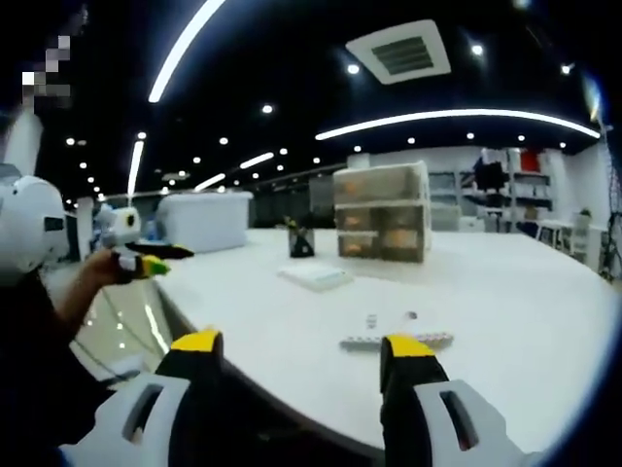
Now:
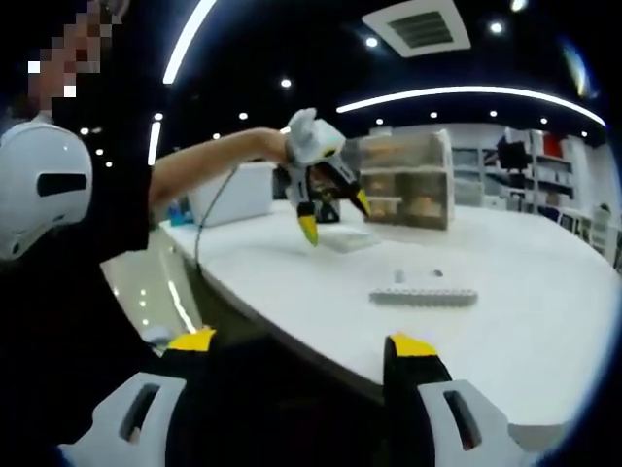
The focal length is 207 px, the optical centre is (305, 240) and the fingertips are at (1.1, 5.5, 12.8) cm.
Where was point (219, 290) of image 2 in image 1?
[188, 328]
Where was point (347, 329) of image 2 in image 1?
[316, 380]
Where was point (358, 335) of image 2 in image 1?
[329, 384]
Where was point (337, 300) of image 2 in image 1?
[307, 348]
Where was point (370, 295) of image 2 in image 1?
[341, 344]
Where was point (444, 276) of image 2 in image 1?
[418, 318]
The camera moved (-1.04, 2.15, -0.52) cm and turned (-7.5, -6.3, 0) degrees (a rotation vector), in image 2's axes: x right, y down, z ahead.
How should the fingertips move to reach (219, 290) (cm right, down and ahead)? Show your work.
In image 1: (188, 328)
Lens distortion: too large to triangulate
Depth ~ 28.3 cm
Right of the camera ~ -12.8 cm
Down from the camera ~ 7.5 cm
Offset = (right, down, depth) - fingertips = (-12.8, 7.5, 28.3) - (1.1, 5.5, 12.8) = (-13.9, 2.0, 15.5) cm
Between the fingers? no
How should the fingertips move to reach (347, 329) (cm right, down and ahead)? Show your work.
In image 1: (316, 380)
Lens distortion: too large to triangulate
Depth ~ 15.6 cm
Right of the camera ~ 3.5 cm
Down from the camera ~ 7.3 cm
Offset = (right, down, depth) - fingertips = (3.5, 7.3, 15.6) - (1.1, 5.5, 12.8) = (2.4, 1.8, 2.8) cm
Between the fingers? no
